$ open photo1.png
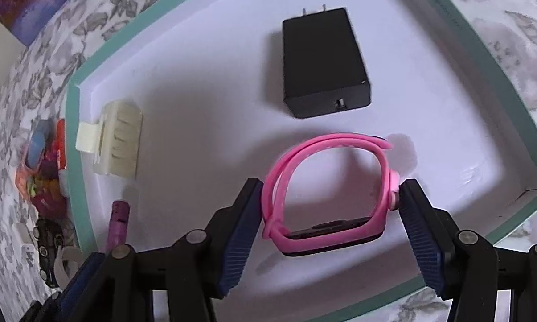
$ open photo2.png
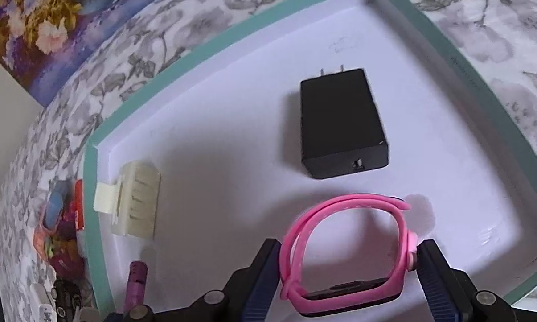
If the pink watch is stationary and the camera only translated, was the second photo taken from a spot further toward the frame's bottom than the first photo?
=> no
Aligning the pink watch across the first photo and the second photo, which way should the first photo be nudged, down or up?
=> down
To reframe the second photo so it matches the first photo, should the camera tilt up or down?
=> down
